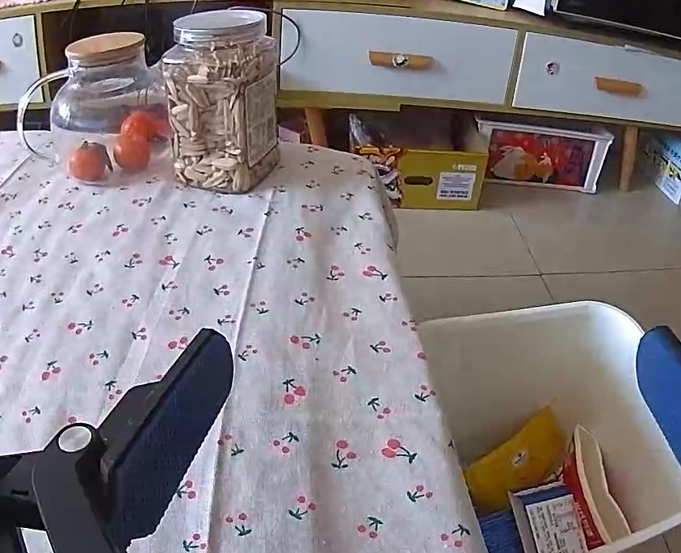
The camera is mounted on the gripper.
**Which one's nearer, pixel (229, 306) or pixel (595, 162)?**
Pixel (229, 306)

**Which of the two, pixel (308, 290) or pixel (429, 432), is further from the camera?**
Pixel (308, 290)

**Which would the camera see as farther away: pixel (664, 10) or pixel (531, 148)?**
Pixel (531, 148)

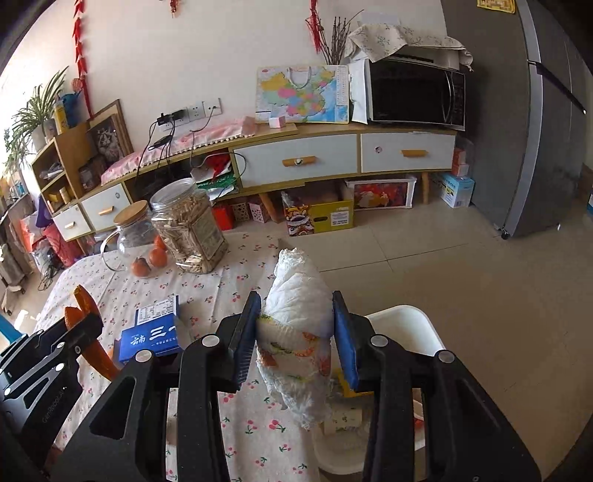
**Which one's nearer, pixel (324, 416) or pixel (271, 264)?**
Pixel (324, 416)

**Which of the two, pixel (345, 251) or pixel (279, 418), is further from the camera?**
Pixel (345, 251)

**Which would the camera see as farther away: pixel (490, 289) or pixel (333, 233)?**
Pixel (333, 233)

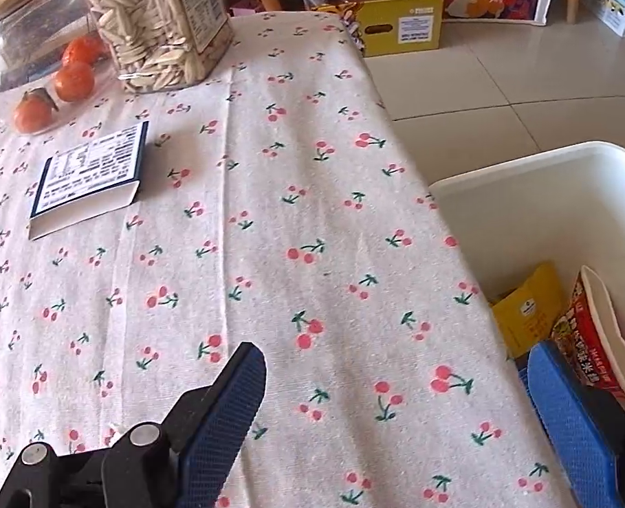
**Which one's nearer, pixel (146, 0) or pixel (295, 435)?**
Pixel (295, 435)

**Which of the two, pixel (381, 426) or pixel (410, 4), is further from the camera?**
Pixel (410, 4)

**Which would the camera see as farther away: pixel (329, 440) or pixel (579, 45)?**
Pixel (579, 45)

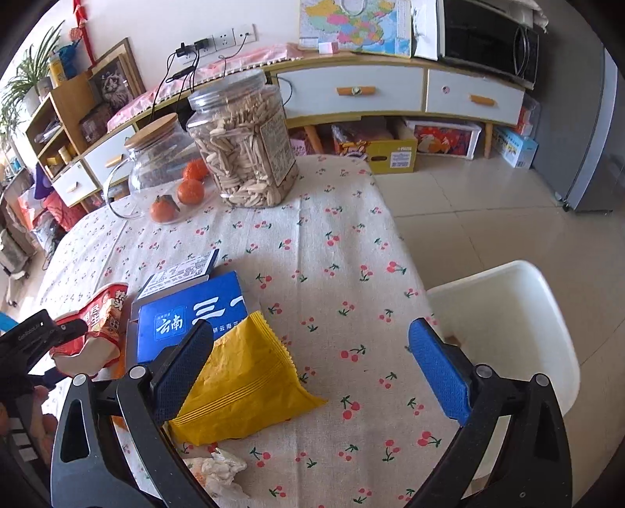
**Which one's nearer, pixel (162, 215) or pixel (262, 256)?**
Pixel (262, 256)

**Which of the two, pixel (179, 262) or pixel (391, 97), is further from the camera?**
Pixel (391, 97)

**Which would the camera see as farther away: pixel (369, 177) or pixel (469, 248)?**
Pixel (469, 248)

